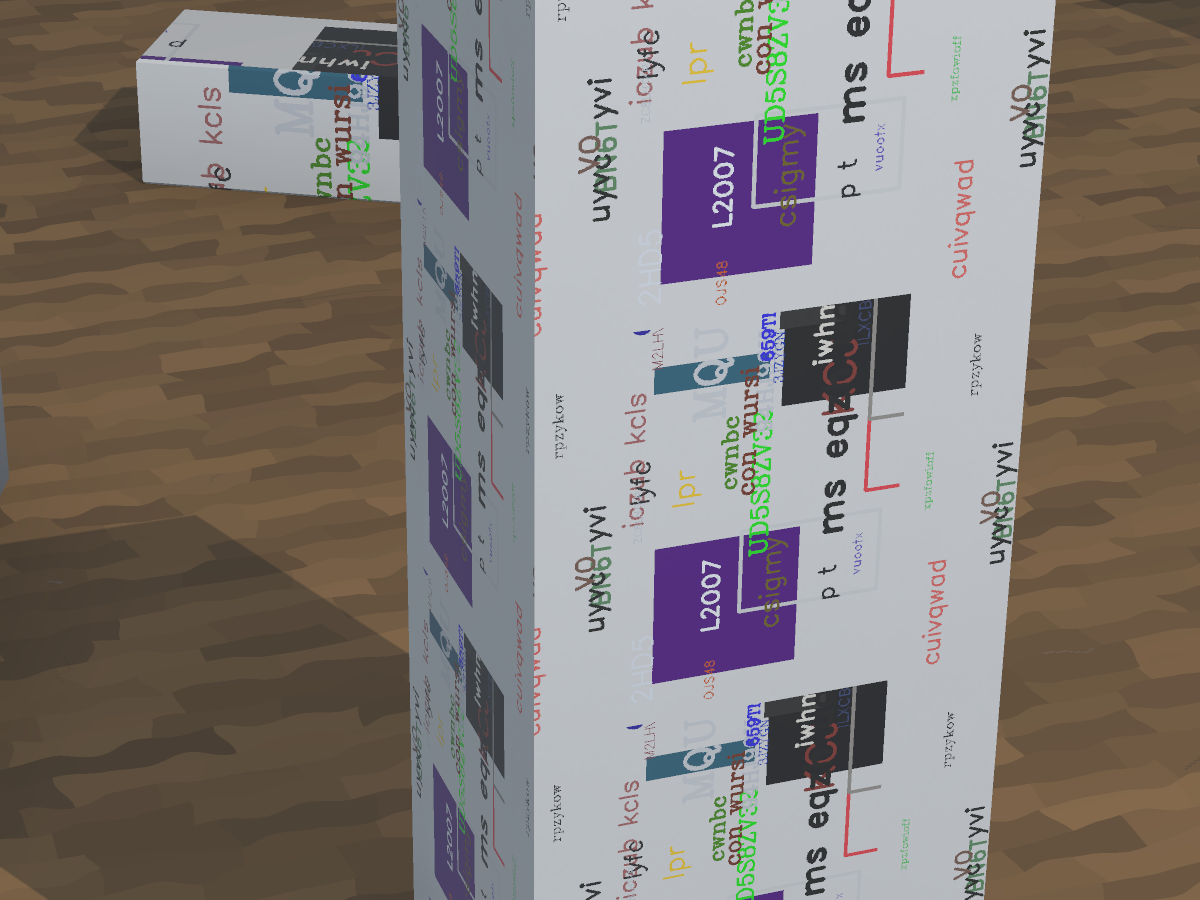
Operator: What's the distance from my viewpoint to point (627,378)?
[1] 242 millimetres
[2] 1282 millimetres
[3] 422 millimetres
[4] 736 millimetres
Robot: [3]
Operator: How long would a straight line from point (590,730) to point (12,726) be?
[1] 97 millimetres
[2] 47 millimetres
[3] 22 millimetres
[4] 203 millimetres
Robot: [4]
Operator: Is point (148,19) less than 600 millimetres out from the lens?
[1] No
[2] Yes
Robot: [1]
Operator: Compute the depth of point (258,311) in camera coordinates.
[1] 283 millimetres
[2] 473 millimetres
[3] 791 millimetres
[4] 1322 millimetres
Robot: [3]
Operator: Measure the straight-line distance from point (148,19) to point (537,442).
[1] 926 millimetres
[2] 600 millimetres
[3] 2212 millimetres
[4] 1431 millimetres
Robot: [2]
Operator: I'd like to know which is nearer the camera: point (11,510) or point (537,442).
[1] point (537,442)
[2] point (11,510)
Robot: [1]
Operator: Could you estimate how far point (12,726) is from the camera?
[1] 2157 millimetres
[2] 613 millimetres
[3] 1150 millimetres
[4] 4044 millimetres
Robot: [2]
Operator: Please determine how far apart point (11,510) and point (258,311) are.
[1] 54 millimetres
[2] 117 millimetres
Robot: [2]
